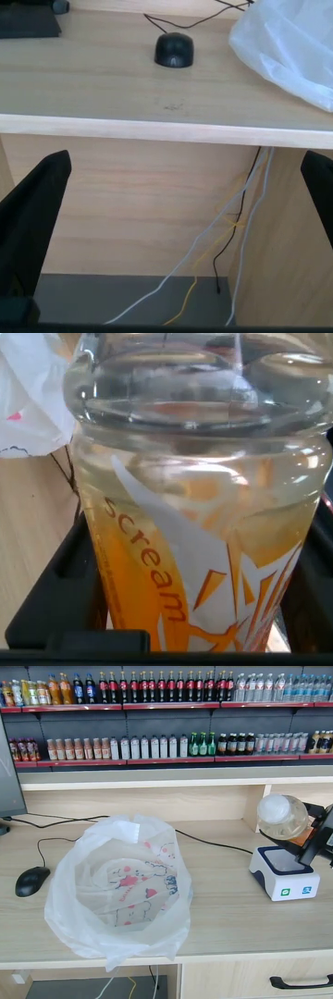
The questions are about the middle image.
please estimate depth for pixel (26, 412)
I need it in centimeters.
26.2 cm
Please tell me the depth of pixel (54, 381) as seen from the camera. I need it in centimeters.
26.1 cm
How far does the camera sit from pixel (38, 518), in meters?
0.326 m
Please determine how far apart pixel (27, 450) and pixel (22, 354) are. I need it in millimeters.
78 mm
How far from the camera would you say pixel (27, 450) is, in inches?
10.4 in
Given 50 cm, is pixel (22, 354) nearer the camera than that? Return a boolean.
true
